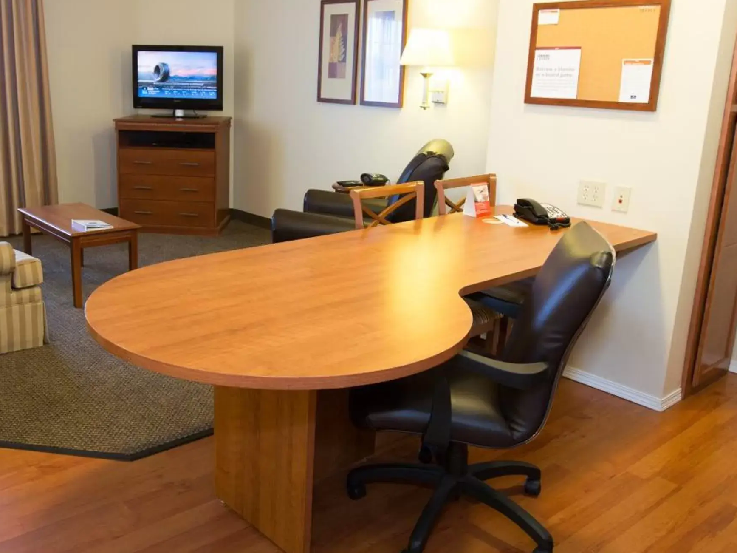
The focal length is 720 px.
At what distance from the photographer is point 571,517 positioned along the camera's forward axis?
95.5 inches

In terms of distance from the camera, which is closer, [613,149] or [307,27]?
[613,149]

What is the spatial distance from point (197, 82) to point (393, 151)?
1973mm

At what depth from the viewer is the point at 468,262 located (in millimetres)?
2500

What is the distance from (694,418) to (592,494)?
90cm

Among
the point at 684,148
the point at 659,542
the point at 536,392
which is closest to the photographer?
the point at 536,392

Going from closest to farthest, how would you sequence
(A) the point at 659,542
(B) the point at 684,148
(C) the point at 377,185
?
(A) the point at 659,542 → (B) the point at 684,148 → (C) the point at 377,185

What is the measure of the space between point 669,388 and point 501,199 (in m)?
1.11

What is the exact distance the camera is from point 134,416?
9.28 feet

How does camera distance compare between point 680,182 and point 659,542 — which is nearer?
point 659,542

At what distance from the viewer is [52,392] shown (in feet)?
9.76

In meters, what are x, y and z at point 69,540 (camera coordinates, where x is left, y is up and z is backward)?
(0.88, -0.78, -2.06)

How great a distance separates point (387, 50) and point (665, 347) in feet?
8.88

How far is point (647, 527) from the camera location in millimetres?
2416

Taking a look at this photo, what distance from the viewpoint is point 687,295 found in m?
3.19

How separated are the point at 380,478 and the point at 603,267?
3.28 ft

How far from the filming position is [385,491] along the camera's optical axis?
2.47 m

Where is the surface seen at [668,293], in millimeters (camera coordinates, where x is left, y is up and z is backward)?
(-1221, -67, -3161)

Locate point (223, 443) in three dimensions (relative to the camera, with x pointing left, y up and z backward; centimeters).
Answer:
(45, -52, -223)

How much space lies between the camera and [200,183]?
573 centimetres

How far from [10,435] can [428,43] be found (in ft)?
10.0

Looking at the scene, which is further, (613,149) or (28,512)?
(613,149)

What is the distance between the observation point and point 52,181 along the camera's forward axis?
18.4ft
